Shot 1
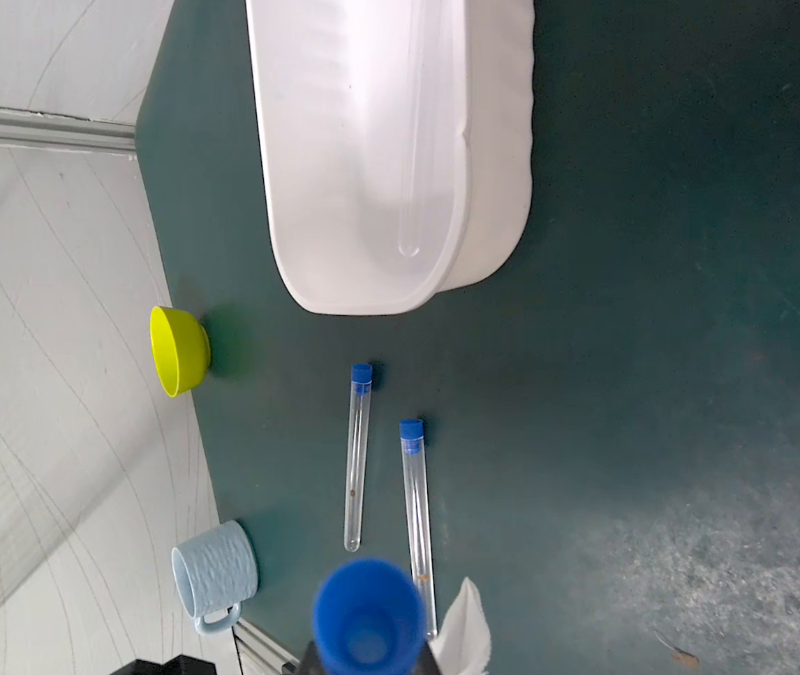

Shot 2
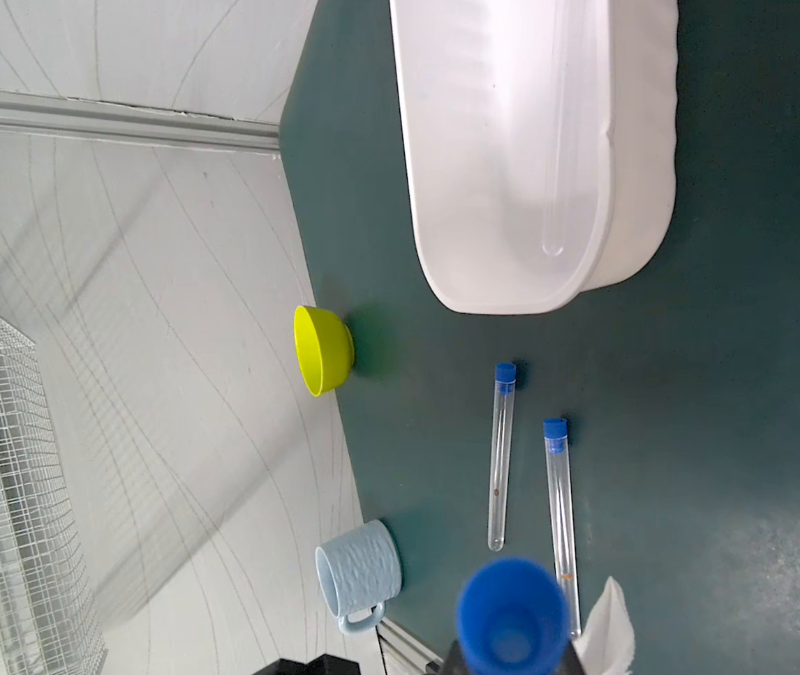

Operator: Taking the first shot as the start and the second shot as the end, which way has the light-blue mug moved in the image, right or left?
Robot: right
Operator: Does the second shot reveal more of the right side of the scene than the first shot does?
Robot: no
